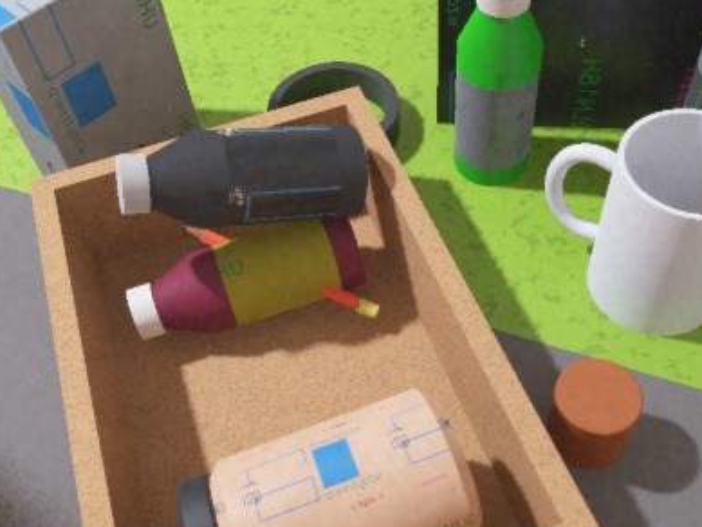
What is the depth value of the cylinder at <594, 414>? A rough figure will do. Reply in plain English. 15 inches, roughly.
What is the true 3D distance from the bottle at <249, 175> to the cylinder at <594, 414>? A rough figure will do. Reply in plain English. Best guess: 8 inches.
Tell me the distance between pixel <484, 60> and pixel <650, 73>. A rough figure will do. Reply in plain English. That's roughly 5 inches.
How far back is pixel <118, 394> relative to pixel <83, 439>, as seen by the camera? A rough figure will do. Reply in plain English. Looks like 3 inches.
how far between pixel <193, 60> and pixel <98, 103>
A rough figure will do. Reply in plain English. I'd say 6 inches.
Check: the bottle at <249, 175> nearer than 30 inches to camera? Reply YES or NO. YES
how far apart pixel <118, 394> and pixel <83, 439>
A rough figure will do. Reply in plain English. Just about 3 inches.
